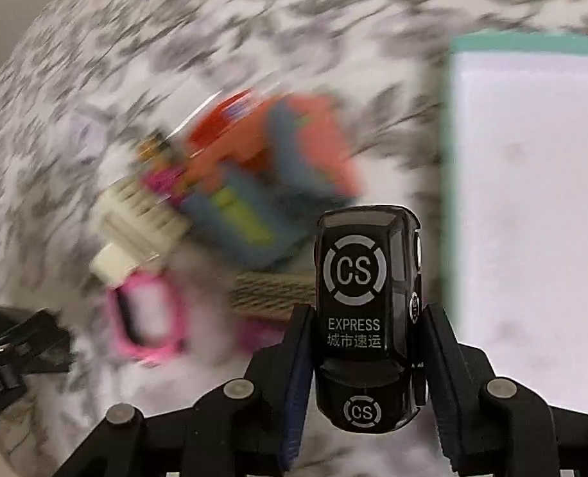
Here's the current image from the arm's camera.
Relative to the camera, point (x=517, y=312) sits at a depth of 15.4 cm.
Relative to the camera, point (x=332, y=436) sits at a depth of 16.8 cm.
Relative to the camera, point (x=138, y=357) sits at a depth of 20.6 cm.
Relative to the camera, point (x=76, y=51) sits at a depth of 41.6 cm.
